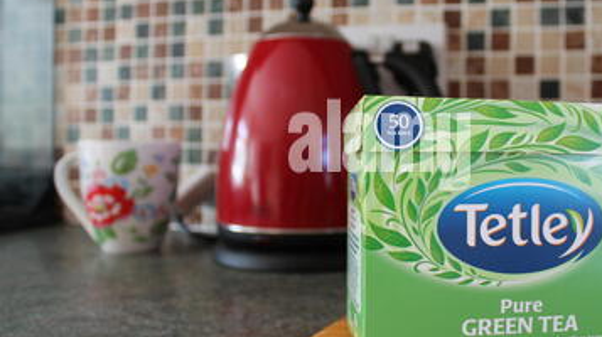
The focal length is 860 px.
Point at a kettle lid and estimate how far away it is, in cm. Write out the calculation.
Location: (302, 22)
Endpoints: (263, 32), (341, 34)
Span in pixels = sqrt((341 - 263)^2 + (34 - 32)^2) = 78 px
Physical span ≈ 6.8 cm
Depth = focal length * physical span / span in pixels = 860 * 6.8 / 78 = 75.0 cm
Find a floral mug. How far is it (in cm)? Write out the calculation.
Location: (122, 191)
Endpoints: (59, 160), (169, 216)
Span in pixels = sqrt((169 - 59)^2 + (216 - 160)^2) = 123 px
Physical span ≈ 11.5 cm
Depth = focal length * physical span / span in pixels = 860 * 11.5 / 123 = 80.4 cm
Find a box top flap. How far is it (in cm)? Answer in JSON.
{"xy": [506, 127], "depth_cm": 43.7}
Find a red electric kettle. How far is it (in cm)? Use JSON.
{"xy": [274, 152], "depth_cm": 71.9}
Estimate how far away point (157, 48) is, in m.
0.99
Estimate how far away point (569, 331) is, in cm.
44.8
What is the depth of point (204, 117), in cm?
97.0
